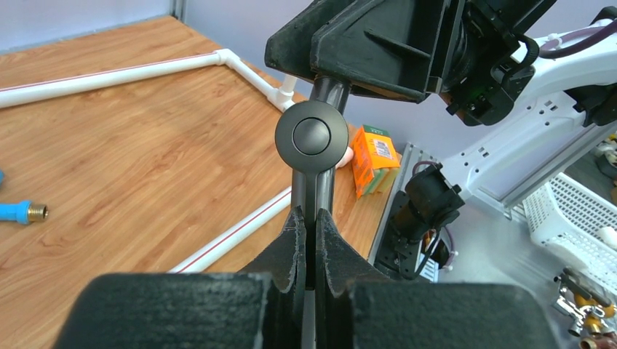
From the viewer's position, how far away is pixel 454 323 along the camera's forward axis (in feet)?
0.105

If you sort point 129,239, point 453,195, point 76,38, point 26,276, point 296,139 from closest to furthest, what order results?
point 296,139 → point 26,276 → point 129,239 → point 453,195 → point 76,38

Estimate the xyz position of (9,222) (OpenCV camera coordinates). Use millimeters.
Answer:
(-359, 53, 367)

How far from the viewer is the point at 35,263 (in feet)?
1.147

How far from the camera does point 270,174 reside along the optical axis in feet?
1.898

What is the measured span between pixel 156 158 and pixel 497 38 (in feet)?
1.585

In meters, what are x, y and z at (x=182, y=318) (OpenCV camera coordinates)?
(-0.013, 0.014, 0.032)

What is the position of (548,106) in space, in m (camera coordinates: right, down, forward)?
(0.328, -0.099, 0.435)

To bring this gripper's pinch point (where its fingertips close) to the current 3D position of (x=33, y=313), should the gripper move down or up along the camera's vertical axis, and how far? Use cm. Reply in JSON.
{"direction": "down", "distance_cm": 12.3}

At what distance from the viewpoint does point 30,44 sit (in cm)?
57.3

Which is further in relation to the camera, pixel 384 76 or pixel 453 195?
pixel 453 195

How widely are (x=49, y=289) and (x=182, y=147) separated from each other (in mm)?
274

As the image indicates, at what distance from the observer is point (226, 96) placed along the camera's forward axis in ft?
2.242

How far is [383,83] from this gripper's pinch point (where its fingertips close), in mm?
77

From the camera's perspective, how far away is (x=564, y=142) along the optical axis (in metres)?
0.684

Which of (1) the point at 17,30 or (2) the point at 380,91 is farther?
(1) the point at 17,30

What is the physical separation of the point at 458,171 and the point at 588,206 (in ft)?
2.005

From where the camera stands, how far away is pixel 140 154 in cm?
49.9

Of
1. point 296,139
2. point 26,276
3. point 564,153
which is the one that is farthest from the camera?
point 564,153

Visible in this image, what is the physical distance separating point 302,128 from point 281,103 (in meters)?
0.597

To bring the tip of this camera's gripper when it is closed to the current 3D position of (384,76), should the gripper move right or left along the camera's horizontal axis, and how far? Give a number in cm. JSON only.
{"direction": "right", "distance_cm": 3.8}

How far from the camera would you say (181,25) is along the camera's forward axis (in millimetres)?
812

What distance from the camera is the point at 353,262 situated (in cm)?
8.5

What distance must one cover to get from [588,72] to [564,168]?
46.9cm

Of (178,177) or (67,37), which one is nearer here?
(178,177)

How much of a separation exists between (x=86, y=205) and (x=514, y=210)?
35.84 inches

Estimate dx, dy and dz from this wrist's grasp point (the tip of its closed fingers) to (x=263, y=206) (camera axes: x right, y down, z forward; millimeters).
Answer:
(-80, 30, 359)
